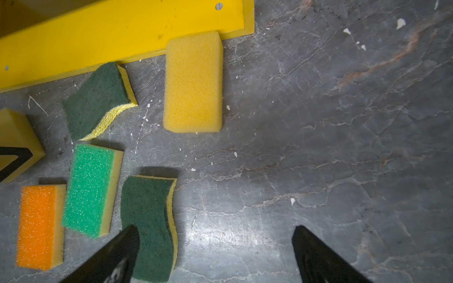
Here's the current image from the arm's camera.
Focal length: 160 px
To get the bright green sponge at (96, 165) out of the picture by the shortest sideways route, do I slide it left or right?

left

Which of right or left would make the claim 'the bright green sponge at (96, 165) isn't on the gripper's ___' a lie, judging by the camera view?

left

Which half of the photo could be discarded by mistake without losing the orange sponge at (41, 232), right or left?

right

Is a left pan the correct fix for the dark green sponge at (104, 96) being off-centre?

yes

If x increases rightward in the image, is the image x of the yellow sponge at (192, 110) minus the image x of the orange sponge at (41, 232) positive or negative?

positive

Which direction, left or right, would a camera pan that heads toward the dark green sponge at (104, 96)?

left

